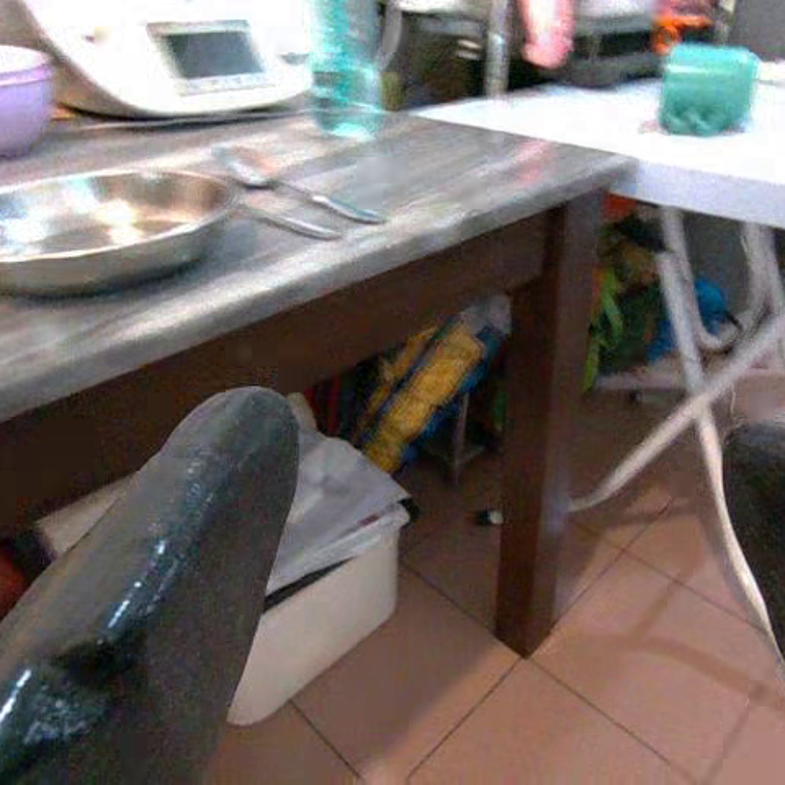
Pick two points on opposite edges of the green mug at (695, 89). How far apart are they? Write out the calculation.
Real size: about 9.2 cm
Edges: (663, 86), (753, 95)
Apparent size = sqrt((753 - 663)^2 + (95 - 86)^2) = 90 px
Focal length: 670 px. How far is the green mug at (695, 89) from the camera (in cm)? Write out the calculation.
Distance from the camera = focal length * real size / apparent size = 670 * 9.2 / 90 = 68.5 cm
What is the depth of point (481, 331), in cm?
95.8
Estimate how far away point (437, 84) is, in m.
0.98
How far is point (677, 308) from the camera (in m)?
0.87
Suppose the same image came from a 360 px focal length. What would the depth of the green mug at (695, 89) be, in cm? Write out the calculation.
Distance from the camera = focal length * real size / apparent size = 360 * 9.2 / 90 = 36.8 cm
